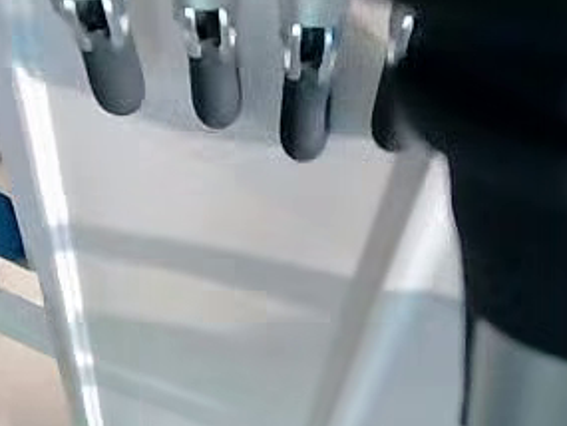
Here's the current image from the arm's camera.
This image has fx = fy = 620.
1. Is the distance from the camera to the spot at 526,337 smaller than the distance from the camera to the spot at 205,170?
yes
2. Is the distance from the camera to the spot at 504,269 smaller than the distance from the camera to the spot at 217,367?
yes
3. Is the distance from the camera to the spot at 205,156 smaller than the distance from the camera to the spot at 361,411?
yes
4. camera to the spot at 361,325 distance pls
~19 centimeters
